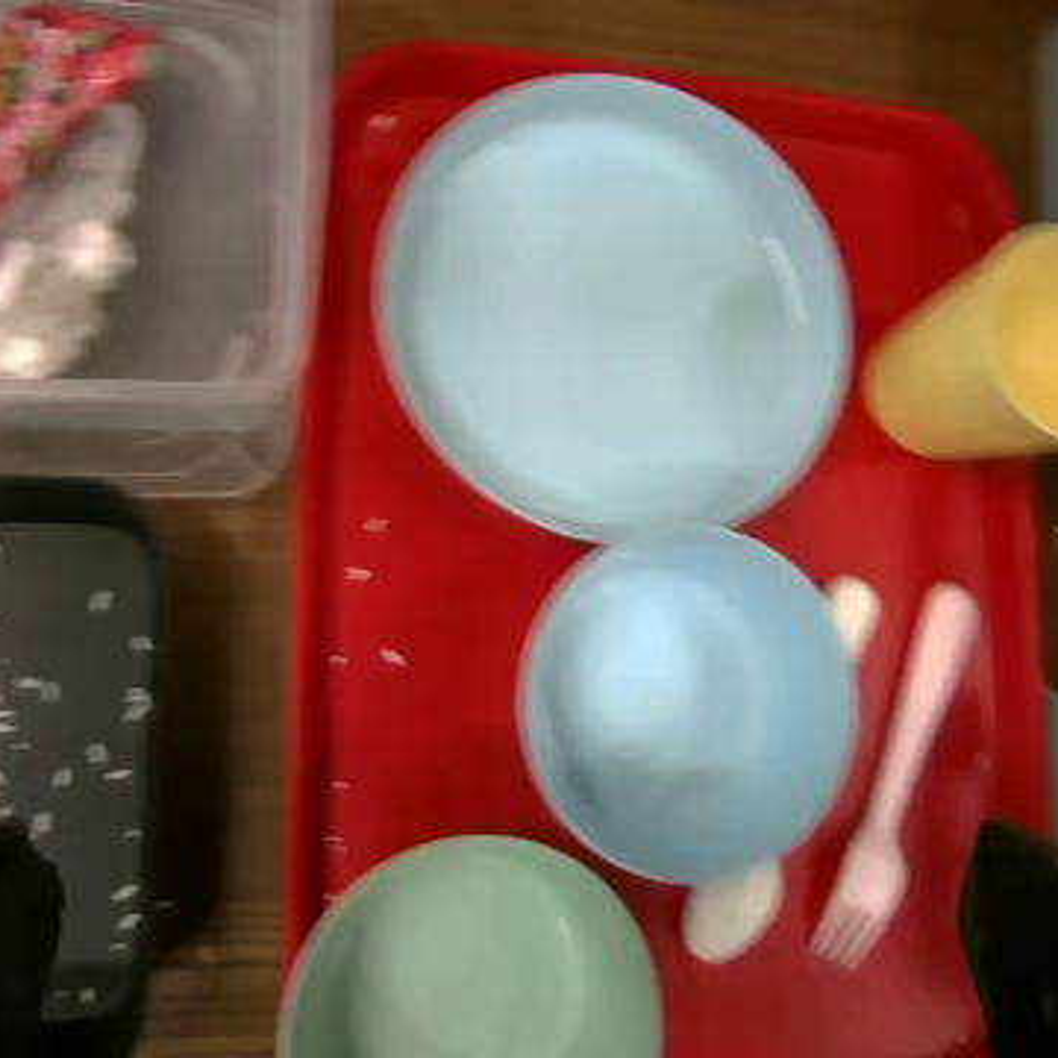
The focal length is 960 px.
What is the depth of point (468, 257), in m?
0.369
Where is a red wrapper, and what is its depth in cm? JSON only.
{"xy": [60, 63], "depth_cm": 32.0}
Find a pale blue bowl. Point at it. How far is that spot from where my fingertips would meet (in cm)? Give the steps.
Where the fingertips would meet: at (502, 869), depth ≈ 9.5 cm
Pale blue bowl: at (689, 677), depth ≈ 36.5 cm
Forward = object depth − fingertip depth = 36.5 − 9.5 = 27.0 cm
Right of the fingertips ≈ 6.9 cm
Down from the fingertips ≈ 2.2 cm
Straight-line distance = √(forward² + right² + down²) = √(27.0² + 6.9² + 2.2²) = 28.0 cm
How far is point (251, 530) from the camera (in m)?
0.342
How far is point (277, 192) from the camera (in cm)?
35.6
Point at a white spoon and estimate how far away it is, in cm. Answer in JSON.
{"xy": [733, 906], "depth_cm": 35.6}
